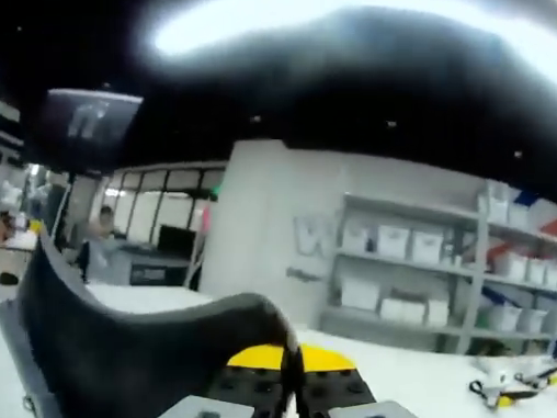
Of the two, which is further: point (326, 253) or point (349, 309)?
point (326, 253)

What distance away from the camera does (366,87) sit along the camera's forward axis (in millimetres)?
1933

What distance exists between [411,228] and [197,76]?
307.5 cm

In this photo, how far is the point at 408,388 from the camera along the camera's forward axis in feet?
1.387

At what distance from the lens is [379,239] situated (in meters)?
1.910

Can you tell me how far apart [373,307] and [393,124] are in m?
1.899

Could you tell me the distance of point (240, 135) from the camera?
3413 mm

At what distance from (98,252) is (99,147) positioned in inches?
89.46

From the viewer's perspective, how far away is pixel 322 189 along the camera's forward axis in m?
2.922

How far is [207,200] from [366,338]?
336.6 centimetres

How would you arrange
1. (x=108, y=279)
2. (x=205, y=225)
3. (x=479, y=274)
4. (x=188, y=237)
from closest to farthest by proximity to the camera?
(x=479, y=274) < (x=108, y=279) < (x=205, y=225) < (x=188, y=237)

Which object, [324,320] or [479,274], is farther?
[324,320]

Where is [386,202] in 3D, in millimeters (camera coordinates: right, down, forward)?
(1043, -84, 2092)

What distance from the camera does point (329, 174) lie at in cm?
294.7

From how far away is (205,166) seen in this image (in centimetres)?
424.8

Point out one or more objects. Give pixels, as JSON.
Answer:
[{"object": "towel", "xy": [106, 360]}]

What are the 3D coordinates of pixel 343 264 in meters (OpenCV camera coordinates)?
(0.758, 0.640, 2.569)

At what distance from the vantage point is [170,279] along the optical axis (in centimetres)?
260.4
